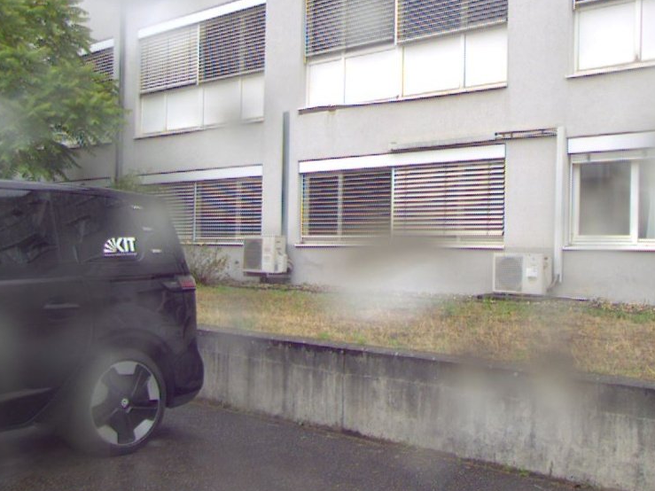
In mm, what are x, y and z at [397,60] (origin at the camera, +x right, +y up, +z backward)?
(1116, 2820, -13877)

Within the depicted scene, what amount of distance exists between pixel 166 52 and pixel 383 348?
1318cm

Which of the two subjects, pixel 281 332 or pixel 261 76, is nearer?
pixel 281 332

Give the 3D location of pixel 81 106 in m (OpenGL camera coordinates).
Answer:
(-4.36, 2.36, -15.41)

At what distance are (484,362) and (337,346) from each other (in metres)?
1.43

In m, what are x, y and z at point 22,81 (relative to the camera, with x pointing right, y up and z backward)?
(-5.51, 2.84, -15.75)

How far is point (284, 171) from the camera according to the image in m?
15.4

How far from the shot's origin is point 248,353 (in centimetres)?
769

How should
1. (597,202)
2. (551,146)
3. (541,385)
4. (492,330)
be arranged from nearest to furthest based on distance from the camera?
(541,385), (492,330), (551,146), (597,202)

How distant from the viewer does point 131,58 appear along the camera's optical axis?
62.6ft

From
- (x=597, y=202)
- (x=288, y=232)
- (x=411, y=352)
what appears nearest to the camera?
(x=411, y=352)

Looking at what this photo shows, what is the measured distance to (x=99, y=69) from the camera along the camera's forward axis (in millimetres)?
16589

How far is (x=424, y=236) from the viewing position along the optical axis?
1352 centimetres

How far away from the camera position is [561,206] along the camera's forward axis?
38.4ft

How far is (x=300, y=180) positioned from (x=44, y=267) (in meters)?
9.81

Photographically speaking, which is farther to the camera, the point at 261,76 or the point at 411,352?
the point at 261,76

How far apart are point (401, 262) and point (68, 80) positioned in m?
7.29

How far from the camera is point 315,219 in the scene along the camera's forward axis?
49.6 ft

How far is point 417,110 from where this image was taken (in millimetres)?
13421

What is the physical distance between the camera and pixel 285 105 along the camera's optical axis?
15527 mm

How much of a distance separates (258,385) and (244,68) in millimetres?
10062

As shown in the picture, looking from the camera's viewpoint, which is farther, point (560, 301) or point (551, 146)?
point (551, 146)

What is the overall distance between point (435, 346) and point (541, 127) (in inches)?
237
